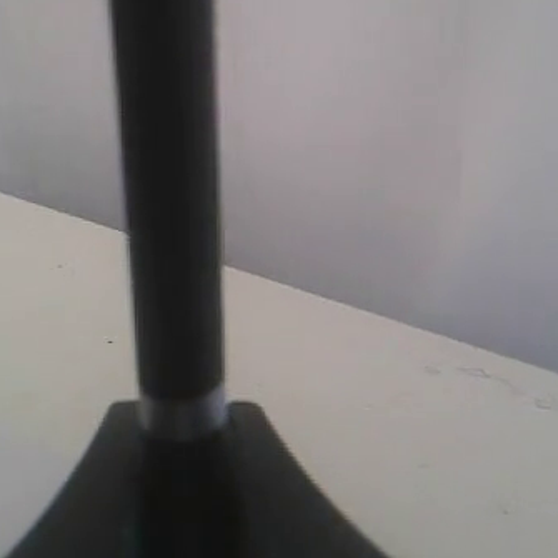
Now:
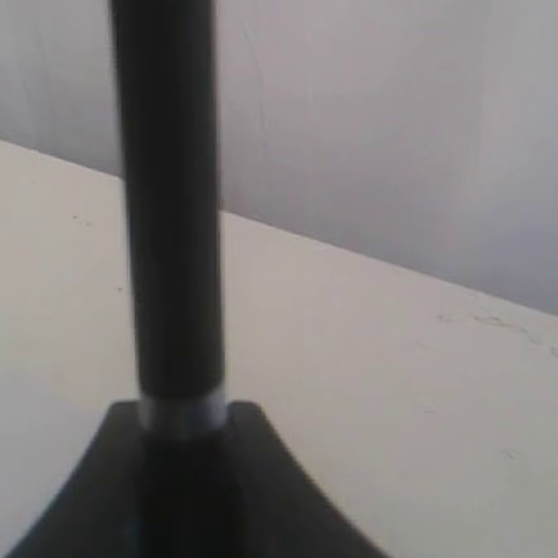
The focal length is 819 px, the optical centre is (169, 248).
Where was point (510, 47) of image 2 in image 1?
[488, 107]
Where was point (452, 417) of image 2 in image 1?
[446, 471]
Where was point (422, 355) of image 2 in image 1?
[412, 408]
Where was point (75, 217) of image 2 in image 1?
[60, 266]
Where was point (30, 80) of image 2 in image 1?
[8, 125]
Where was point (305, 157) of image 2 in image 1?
[287, 206]
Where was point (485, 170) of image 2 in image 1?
[465, 223]
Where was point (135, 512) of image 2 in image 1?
on the gripper
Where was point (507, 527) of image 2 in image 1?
out of view
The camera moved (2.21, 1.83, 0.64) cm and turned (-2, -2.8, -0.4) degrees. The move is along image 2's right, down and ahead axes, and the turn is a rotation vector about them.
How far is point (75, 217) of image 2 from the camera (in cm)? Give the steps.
Match in image 1: (60, 266)
Lens distortion: small
Without the rotation = (60, 266) rotated by (2, 2.8, 0.4) degrees = (100, 237)
Shift in x = 100 − 75 = 25 px
Pixels from centre = 100 − 169 = -69 px
Depth = (focal length × move right − pixels from centre × move ahead) ÷ shift = (819 × 2.21 − (-69) × 0.64) ÷ 25 = (1809.99 − (-44.16)) ÷ 25 = 1854.15 ÷ 25 = 74.2 cm
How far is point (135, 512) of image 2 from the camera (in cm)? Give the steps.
Match in image 1: it moves with the camera, so can't triangulate
Depth by eye ≈ 9.1 cm
